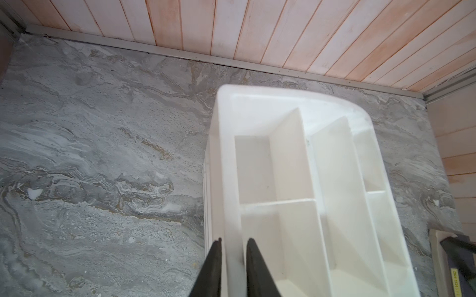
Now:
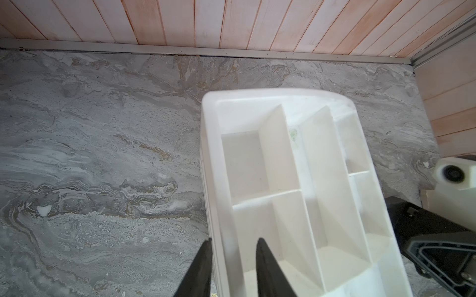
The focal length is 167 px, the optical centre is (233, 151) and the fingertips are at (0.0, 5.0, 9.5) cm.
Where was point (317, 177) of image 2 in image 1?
[328, 193]
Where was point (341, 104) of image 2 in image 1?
[359, 116]
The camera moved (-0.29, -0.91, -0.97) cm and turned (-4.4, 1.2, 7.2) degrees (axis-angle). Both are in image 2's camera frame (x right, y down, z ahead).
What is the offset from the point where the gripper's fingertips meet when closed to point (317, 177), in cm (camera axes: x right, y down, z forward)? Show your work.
Same point in image 1: (328, 193)
Lens distortion: small
Without the rotation = (328, 193) rotated by (4.4, -1.2, -7.2) degrees = (326, 168)
Parallax in x = 326 - 317 = 9 px, too small to triangulate
Estimated depth: about 19.2 cm
Right of the camera: about 9.6 cm
Down from the camera: about 2.8 cm
Offset = (right, down, depth) - fingertips = (9.6, 2.8, 19.2) - (0.0, 5.0, 9.5) = (9.6, -2.2, 9.7) cm
Between the fingers? no
